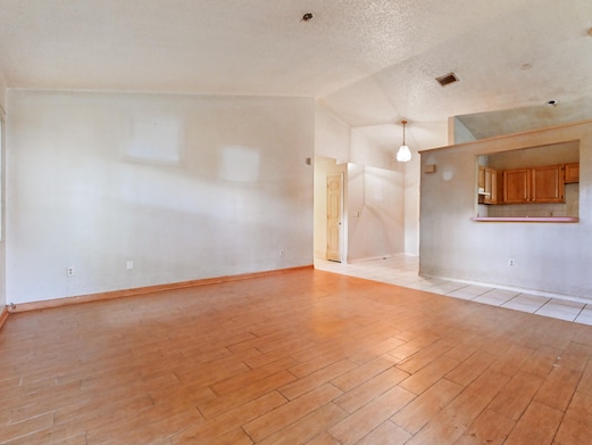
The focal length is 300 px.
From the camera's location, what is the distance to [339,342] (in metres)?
2.61

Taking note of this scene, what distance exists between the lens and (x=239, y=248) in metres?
5.28

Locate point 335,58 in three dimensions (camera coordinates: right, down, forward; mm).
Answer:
(551, -2208, 4044)

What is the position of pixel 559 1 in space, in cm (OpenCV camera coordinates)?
(260, -217, 280)

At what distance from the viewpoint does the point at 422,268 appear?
5.29m

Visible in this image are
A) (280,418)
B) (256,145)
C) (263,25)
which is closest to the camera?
(280,418)

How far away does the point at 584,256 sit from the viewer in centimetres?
354

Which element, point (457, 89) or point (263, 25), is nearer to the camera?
point (263, 25)

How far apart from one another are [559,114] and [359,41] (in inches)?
157

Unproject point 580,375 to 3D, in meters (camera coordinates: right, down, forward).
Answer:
(1.94, 1.04, 1.95)

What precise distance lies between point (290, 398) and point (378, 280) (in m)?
3.51

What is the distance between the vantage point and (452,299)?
379cm

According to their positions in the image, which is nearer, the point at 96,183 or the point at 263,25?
the point at 263,25

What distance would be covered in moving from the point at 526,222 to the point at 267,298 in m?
3.75

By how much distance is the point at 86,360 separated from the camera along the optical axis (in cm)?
244

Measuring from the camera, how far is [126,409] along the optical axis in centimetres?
179

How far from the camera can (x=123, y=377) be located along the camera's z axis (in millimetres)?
2157

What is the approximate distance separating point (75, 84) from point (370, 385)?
451 cm

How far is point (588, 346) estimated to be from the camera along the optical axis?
2.37 meters

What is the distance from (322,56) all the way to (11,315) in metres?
4.72

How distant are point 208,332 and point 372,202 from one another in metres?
5.43

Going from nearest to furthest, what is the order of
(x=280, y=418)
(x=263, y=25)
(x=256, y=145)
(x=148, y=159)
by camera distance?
1. (x=280, y=418)
2. (x=263, y=25)
3. (x=148, y=159)
4. (x=256, y=145)

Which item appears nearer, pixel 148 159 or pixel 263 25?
pixel 263 25
